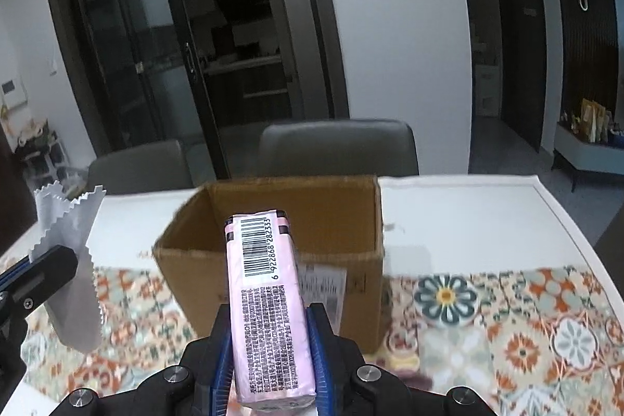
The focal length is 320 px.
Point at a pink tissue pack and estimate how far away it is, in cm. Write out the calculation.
Location: (269, 336)
Edges: (230, 314), (303, 307)
Apparent size = sqrt((303 - 230)**2 + (314 - 307)**2) = 73 px
Real size ~ 2.4 cm
Distance from the camera = focal length * real size / apparent size = 320 * 2.4 / 73 = 10.5 cm
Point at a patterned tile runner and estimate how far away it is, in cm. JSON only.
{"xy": [530, 366], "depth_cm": 25.0}
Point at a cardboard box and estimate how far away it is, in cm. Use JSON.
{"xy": [333, 216], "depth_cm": 39.5}
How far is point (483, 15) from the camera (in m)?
2.212
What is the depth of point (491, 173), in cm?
187.6
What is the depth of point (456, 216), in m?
0.495
